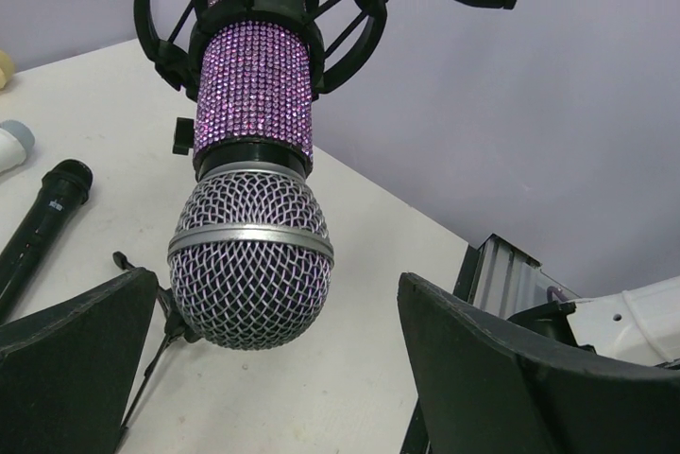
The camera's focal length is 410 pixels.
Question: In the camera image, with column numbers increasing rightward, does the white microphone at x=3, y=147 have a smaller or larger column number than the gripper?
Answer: Smaller

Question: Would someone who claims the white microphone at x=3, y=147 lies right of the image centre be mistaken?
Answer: Yes

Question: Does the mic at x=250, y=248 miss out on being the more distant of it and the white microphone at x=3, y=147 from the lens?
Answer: Yes

